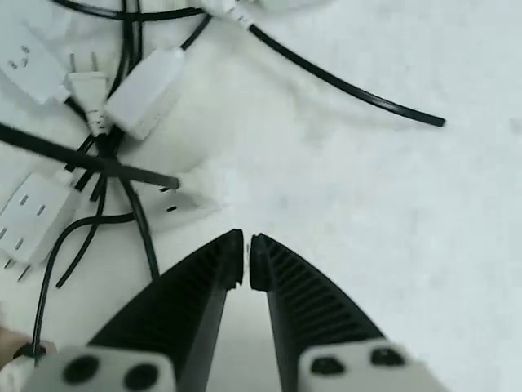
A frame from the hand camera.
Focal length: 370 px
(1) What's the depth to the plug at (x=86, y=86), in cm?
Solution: 22.6cm
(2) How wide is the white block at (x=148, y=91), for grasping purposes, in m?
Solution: 0.030m
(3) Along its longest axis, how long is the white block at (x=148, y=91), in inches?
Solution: 2.3in
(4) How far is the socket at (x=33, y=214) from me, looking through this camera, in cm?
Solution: 21.1cm
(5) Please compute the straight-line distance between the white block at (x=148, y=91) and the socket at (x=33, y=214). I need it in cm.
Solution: 9.6cm
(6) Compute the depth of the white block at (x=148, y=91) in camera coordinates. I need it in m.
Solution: 0.202m
